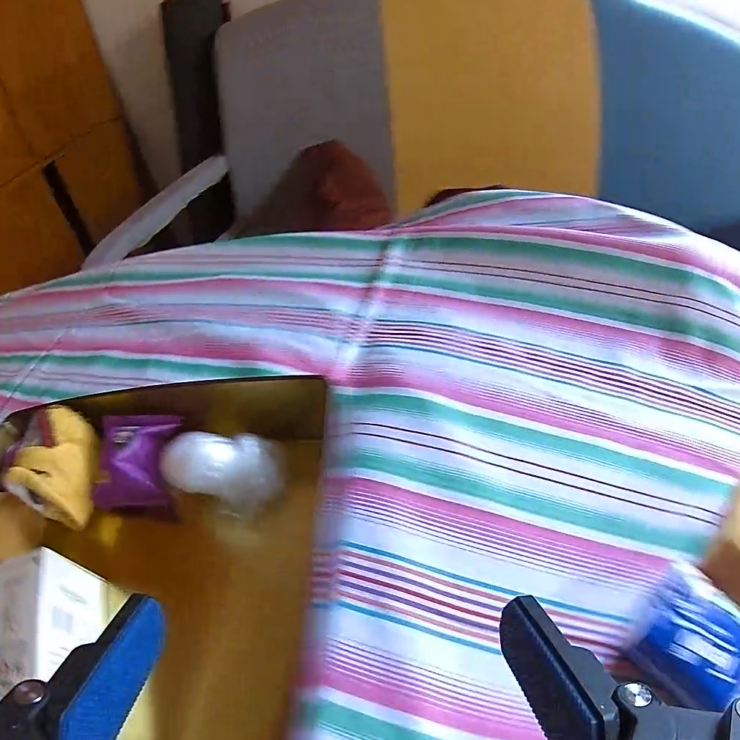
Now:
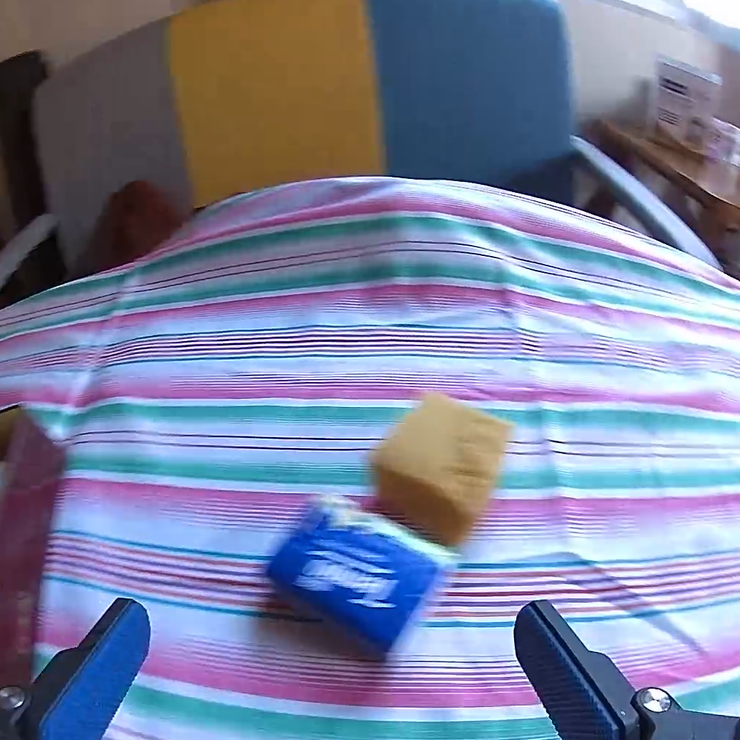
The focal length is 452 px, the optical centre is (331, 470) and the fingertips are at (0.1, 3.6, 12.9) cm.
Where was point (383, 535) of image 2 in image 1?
[728, 611]
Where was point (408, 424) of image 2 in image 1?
out of view
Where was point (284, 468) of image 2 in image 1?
[629, 523]
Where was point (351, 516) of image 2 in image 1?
[706, 590]
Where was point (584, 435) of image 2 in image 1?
out of view
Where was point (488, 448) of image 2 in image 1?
out of view
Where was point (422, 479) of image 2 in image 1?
out of view
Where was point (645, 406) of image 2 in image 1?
out of view
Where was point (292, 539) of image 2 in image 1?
[654, 604]
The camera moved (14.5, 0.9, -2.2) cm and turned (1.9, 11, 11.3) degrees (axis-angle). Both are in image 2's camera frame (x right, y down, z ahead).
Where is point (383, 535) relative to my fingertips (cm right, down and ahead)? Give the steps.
Same point in image 1: (728, 611)
Lens distortion: too large to triangulate
Depth ~ 19.8 cm
Right of the camera = (x - centre x) * depth / focal length = (383 - 331) * 19.8 / 452 = 2.3 cm
Down from the camera = (y - centre y) * depth / focal length = (535 - 470) * 19.8 / 452 = 2.8 cm
Offset = (right, down, depth) - fingertips = (2.3, 2.8, 19.8) - (0.1, 3.6, 12.9) = (2.2, -0.8, 6.9) cm
Between the fingers? no
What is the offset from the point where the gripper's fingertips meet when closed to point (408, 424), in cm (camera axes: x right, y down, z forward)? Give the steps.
Same point in image 1: out of view, so can't triangulate
Depth ~ 22.1 cm
Right of the camera = (x - centre x) * depth / focal length = (408 - 331) * 22.1 / 452 = 3.8 cm
Down from the camera = (y - centre y) * depth / focal length = (424 - 470) * 22.1 / 452 = -2.2 cm
Offset = (right, down, depth) - fingertips = (3.8, -2.2, 22.1) - (0.1, 3.6, 12.9) = (3.7, -5.8, 9.2) cm
Between the fingers? no
